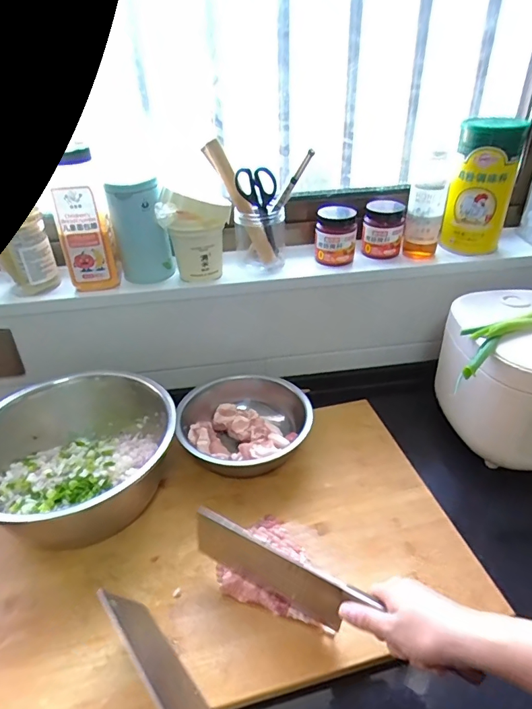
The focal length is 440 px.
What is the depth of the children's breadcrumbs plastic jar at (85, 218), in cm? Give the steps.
Edge pixels: (68, 147), (99, 290)
Actual span ≈ 22.8 cm
Span in the image = √((99 − 68)² + (290 − 147)²) = 146 px
Depth = focal length × actual span / span in the image = 440 × 22.8 / 146 = 68.7 cm
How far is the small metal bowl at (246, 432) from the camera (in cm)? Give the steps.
Edge pixels: (175, 426), (312, 426)
Actual span ≈ 21.3 cm
Span in the image = 312 − 175 = 137 px
Depth = focal length × actual span / span in the image = 440 × 21.3 / 137 = 68.4 cm
